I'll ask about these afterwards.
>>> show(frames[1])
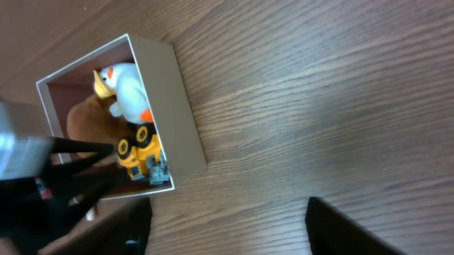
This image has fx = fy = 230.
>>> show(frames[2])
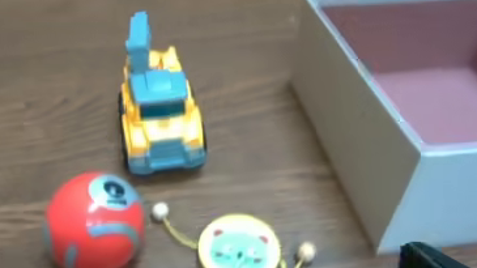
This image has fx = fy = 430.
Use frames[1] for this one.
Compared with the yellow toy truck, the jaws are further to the right in the image.
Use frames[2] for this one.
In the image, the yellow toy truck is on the left.
